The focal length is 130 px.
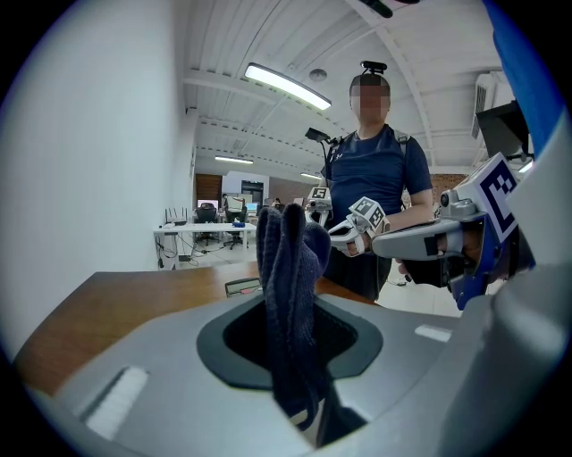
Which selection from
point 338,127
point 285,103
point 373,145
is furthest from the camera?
point 338,127

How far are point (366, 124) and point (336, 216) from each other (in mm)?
430

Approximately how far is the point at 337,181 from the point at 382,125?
324mm

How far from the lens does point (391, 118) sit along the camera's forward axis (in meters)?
2.136

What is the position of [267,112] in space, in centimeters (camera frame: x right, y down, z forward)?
(-41.9, -261.2, 251.5)

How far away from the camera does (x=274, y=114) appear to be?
2636 millimetres

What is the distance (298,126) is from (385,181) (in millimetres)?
3779

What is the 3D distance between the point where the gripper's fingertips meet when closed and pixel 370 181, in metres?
0.508

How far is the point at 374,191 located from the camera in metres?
0.439

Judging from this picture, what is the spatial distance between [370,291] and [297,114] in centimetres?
366.3

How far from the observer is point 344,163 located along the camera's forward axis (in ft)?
1.712

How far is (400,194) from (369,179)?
13.9 cm

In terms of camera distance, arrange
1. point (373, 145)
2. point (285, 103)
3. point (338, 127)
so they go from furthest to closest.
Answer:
point (338, 127) → point (285, 103) → point (373, 145)

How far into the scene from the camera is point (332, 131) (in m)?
3.399

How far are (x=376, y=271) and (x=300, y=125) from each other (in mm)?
3979

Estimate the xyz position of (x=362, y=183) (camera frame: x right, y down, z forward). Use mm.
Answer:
(295, -166, 468)

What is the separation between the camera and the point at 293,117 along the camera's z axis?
2777 mm

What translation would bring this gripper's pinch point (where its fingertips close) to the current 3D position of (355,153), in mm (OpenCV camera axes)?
(280, -355, 376)

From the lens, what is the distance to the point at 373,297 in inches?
18.54

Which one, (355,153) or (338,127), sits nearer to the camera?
(355,153)

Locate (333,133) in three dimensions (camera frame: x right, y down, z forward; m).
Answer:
(1.447, -2.823, 3.491)

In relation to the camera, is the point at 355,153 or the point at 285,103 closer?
the point at 355,153

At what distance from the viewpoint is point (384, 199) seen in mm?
426

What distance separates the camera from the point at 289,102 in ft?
7.161
